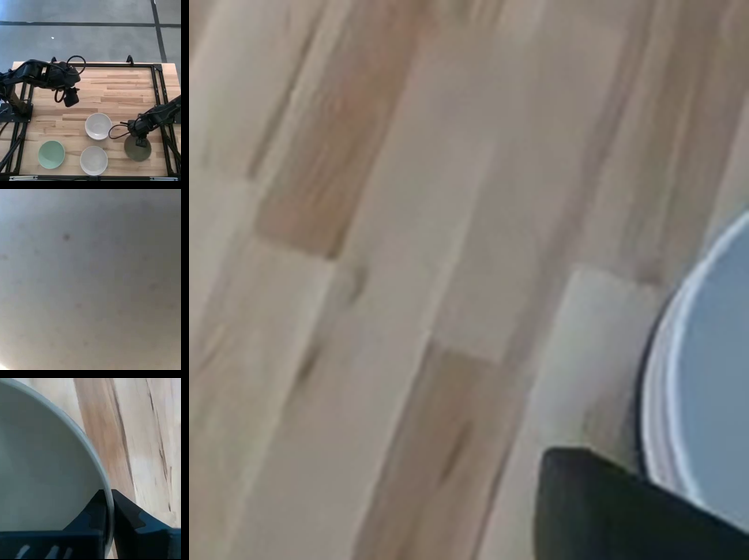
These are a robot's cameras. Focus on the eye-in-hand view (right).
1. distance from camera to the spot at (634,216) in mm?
About 507 mm from the camera.
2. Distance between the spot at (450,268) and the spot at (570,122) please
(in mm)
The distance is about 80 mm.
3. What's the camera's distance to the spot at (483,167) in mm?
Somewhere near 509 mm.
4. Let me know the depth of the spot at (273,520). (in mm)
The depth is 462 mm.
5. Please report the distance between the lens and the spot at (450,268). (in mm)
496 mm from the camera.
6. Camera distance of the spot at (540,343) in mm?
Looks like 489 mm.
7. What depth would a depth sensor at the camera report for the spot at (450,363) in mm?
Estimated at 484 mm.
